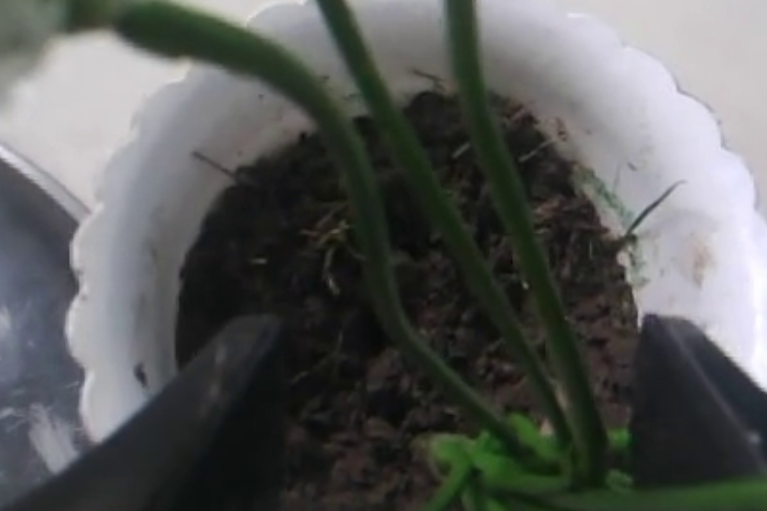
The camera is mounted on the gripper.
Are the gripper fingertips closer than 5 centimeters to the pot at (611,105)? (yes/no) No
